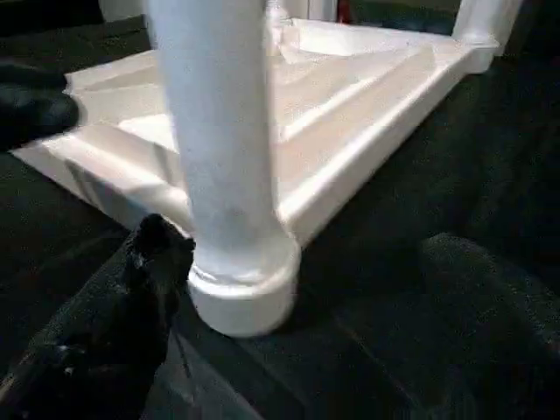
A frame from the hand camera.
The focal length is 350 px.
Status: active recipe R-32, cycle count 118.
Are the camera and pixel x=230, y=318 less than 70 millimeters apart? -> no
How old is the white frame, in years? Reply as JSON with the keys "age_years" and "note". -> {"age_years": null, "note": "The age can't be told from the photo."}
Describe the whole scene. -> A white frame with rounded posts at its corners and slanted bars across it lies against a dark surface. It looks like part of an upturned piece of furniture. Dark gripper fingers reach in from the left, and the background is mostly dim.
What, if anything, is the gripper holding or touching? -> Possibly touching the white post; it's unclear.
How far does pixel x=369, y=188 lie from the point of view of this shot in mm? -> 269 millimeters
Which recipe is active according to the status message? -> R-32
Compare the depth of the point at x=241, y=294 and pixel x=420, y=233. Which is farther? -> pixel x=420, y=233
